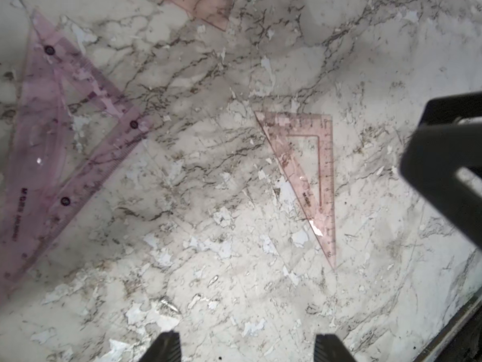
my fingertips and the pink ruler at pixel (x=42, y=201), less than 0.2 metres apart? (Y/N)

Y

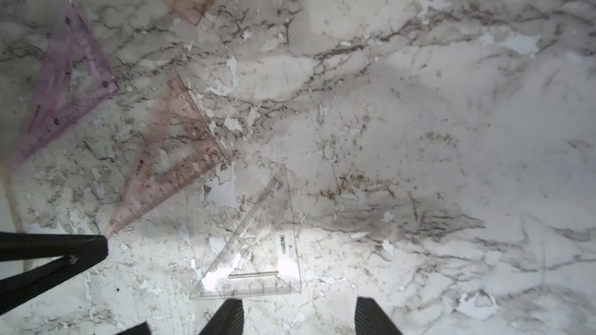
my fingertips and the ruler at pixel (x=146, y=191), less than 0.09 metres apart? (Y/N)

N

